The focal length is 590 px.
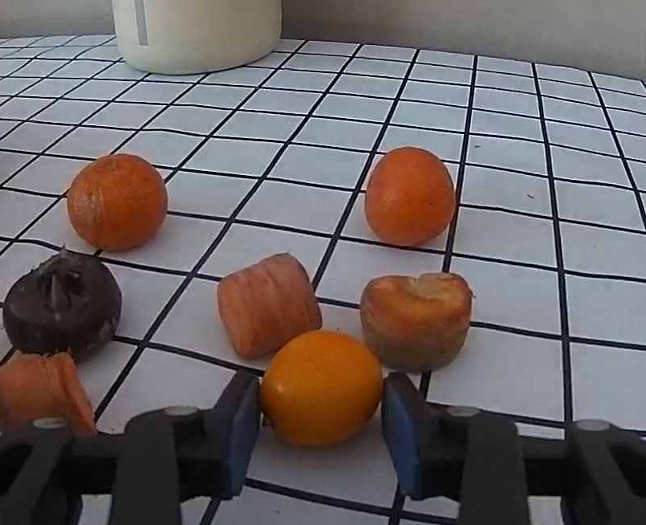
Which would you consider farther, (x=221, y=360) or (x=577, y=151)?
(x=577, y=151)

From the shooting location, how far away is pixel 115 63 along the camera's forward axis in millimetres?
451

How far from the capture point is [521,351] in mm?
196

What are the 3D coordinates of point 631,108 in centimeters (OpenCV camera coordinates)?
(22.1, -10.8, 37.7)

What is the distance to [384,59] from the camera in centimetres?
44.3

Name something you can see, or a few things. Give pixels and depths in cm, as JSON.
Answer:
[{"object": "small bright orange", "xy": [323, 384], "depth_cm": 13.6}]

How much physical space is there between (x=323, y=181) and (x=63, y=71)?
29.2cm

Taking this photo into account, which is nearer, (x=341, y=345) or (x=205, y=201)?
(x=341, y=345)

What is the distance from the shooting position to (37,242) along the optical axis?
25.0 cm

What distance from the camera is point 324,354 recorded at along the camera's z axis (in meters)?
0.14

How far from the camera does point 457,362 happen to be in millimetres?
193

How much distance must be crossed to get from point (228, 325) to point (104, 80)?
1.014 feet

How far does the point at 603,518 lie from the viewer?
0.214ft

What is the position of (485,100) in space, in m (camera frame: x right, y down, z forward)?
(0.108, -0.107, 0.378)

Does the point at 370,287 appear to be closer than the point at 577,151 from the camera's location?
Yes

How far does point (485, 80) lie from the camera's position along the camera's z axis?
0.41 m

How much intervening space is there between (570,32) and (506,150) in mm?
215

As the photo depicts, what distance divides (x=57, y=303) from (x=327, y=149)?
17.9cm
